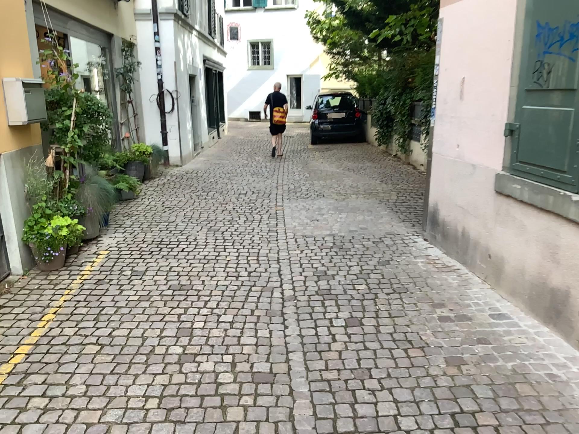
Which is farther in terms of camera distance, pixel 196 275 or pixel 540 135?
pixel 196 275

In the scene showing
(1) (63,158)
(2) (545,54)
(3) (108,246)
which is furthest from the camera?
(3) (108,246)

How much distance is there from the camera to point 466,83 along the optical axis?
395 cm

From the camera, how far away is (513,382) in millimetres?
2477

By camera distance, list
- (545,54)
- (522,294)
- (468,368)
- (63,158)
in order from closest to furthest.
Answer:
(468,368) < (545,54) < (522,294) < (63,158)

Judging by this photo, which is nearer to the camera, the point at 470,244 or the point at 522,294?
the point at 522,294

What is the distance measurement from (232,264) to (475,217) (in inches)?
81.2

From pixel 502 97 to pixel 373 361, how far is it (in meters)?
2.10

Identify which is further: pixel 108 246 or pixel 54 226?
pixel 108 246

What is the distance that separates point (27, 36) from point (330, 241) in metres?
3.31

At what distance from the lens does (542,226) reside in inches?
119

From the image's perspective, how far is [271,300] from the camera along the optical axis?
11.6 feet

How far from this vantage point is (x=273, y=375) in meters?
2.59

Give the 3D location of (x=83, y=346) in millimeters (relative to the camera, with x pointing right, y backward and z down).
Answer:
(-1193, -2859, 764)

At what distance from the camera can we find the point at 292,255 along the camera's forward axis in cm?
453

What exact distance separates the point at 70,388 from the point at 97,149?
284 centimetres

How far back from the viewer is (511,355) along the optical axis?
8.96ft

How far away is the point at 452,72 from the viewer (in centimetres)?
420

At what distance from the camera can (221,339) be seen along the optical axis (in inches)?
116

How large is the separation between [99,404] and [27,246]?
86.5 inches

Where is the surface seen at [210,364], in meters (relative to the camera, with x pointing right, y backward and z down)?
(-0.41, -2.68, 0.82)

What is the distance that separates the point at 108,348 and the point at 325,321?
4.48 feet

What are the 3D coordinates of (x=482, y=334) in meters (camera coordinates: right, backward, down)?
(1.21, -2.96, 0.72)
